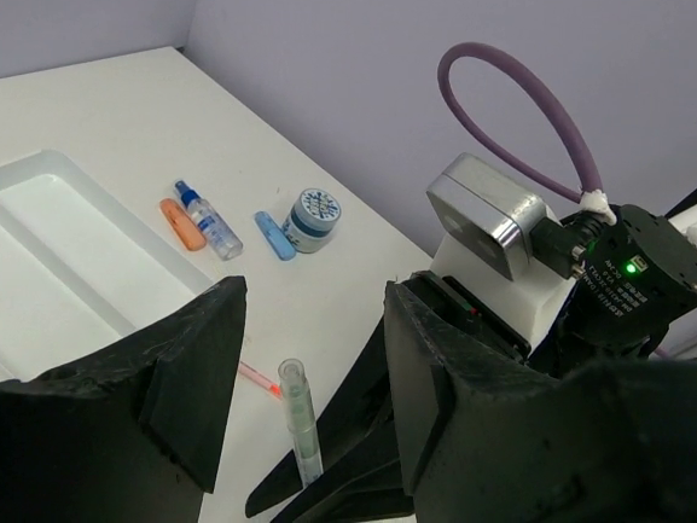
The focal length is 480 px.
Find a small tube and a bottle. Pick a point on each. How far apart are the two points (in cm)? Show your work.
Small tube: at (295, 387), depth ≈ 15.0 cm
Bottle: at (211, 224), depth ≈ 61.5 cm
Gap in the image plane ≈ 15.7 cm
Depth gap = 61.5 − 15.0 = 46.5 cm
Total distance = √(gap in the image plane² + depth gap²) = √(15.7² + 46.5²) = 49.1 cm
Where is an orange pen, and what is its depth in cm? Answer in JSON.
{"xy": [184, 227], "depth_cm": 60.4}
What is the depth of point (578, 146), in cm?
18.1
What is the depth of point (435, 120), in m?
0.747
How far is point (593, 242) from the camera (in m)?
0.169
